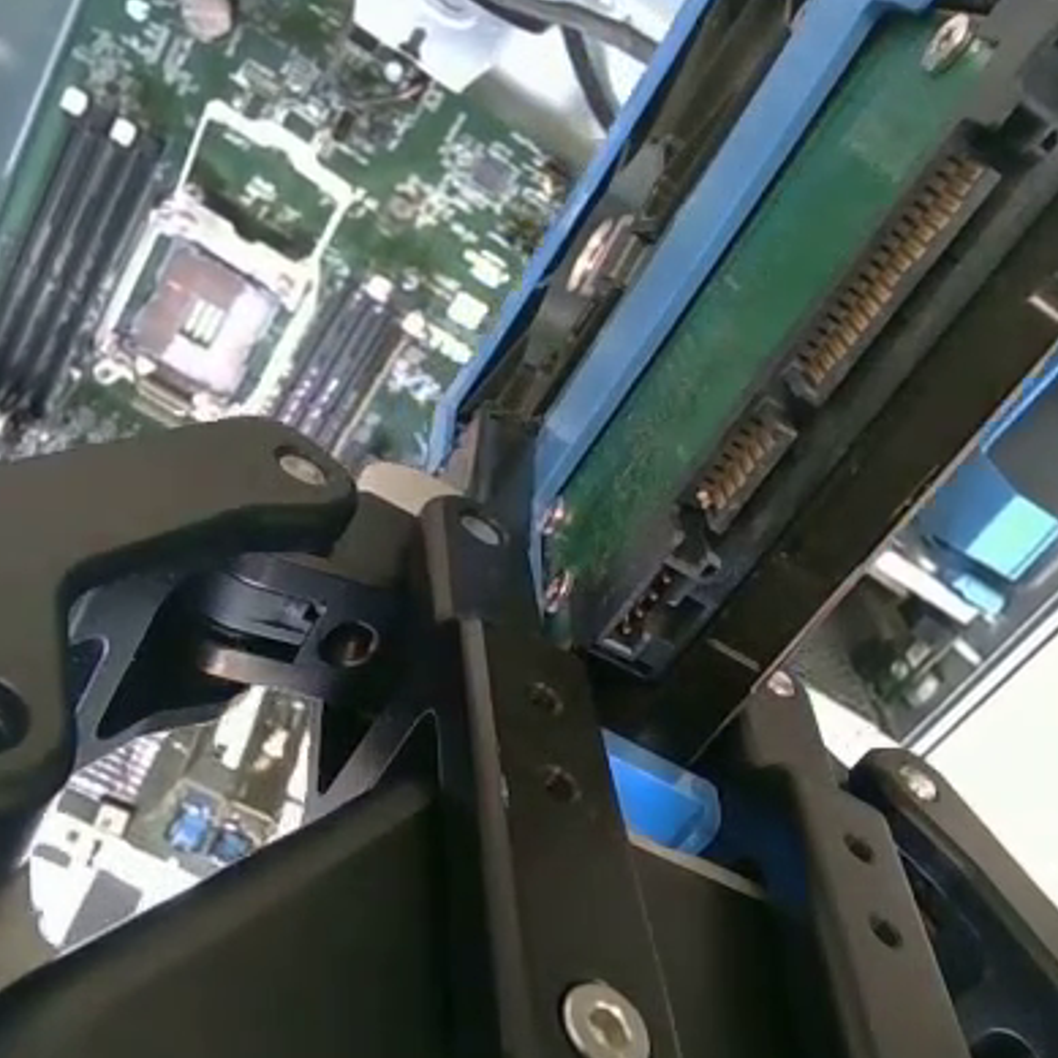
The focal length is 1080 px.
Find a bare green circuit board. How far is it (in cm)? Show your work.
Position in the image: (874, 137)
Endpoints: (585, 594), (944, 72)
Span in the image = √((944 - 585)² + (594 - 72)²) = 634 px
Actual span ≈ 6.3 cm
Depth = focal length × actual span / span in the image = 1080 × 6.3 / 634 = 10.7 cm
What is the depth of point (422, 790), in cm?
8.7
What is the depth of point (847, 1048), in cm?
7.6
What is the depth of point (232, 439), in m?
0.106
